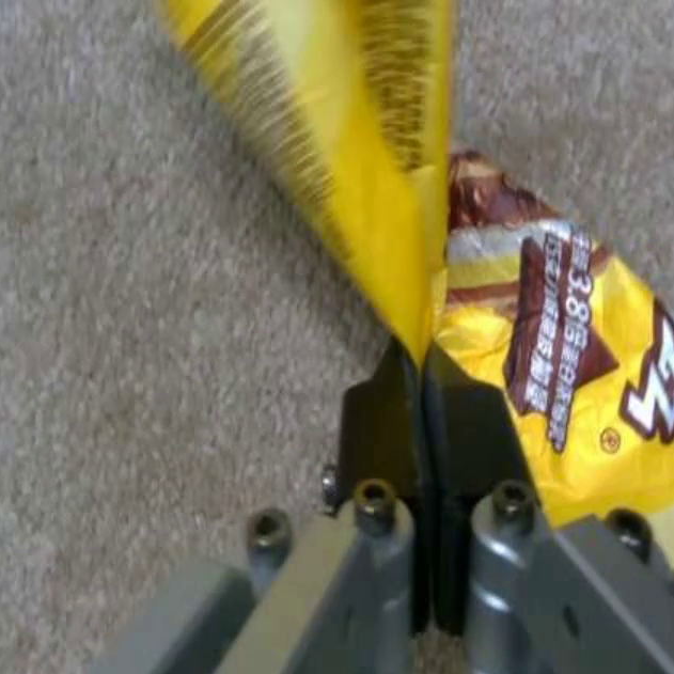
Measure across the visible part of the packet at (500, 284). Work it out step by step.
True size ≈ 4.8 cm
Edge pixels: (410, 353), (577, 227)
Size in the image = √((577 - 410)² + (353 - 227)²) = 209 px
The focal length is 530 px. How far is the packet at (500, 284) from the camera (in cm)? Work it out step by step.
Distance = focal length × true size / size in the image = 530 × 4.8 / 209 = 12.2 cm
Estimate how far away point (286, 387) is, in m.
0.14
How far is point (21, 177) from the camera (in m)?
0.14
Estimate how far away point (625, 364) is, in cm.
12.6
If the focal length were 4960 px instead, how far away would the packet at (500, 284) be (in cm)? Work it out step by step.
Distance = focal length × true size / size in the image = 4960 × 4.8 / 209 = 113.9 cm
